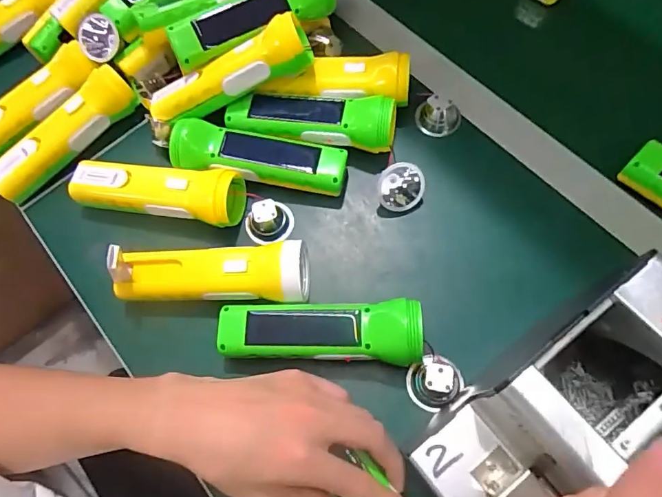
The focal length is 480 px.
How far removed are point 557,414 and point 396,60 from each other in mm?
336

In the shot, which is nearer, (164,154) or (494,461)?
(494,461)

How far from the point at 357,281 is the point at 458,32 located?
35.4 centimetres

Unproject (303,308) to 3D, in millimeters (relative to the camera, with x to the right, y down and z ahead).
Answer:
(-23, 49, 391)

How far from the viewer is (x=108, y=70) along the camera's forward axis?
1.557 feet

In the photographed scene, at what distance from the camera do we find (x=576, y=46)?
0.578 metres

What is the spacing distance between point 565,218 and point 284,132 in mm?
262

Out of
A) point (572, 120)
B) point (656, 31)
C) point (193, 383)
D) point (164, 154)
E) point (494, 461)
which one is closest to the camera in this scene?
point (494, 461)

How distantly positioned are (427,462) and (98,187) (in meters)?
0.365

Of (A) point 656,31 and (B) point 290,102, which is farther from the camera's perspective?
(A) point 656,31

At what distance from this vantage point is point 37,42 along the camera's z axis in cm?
50.0

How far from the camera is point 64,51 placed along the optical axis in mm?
486

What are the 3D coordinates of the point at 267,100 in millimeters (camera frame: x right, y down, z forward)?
(-63, -146, 464)

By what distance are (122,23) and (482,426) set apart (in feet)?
1.603

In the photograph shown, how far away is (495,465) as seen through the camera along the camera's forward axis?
11.70 inches

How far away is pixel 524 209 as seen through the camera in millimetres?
429

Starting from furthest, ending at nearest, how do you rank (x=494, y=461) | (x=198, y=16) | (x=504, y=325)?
(x=198, y=16)
(x=504, y=325)
(x=494, y=461)

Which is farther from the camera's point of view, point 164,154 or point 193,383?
point 164,154

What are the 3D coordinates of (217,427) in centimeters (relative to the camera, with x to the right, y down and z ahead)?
(-7.5, 11.7, 30.9)

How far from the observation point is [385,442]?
327 millimetres

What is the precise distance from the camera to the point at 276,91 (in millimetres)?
470

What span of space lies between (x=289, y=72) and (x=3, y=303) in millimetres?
911

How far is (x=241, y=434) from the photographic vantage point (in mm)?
306
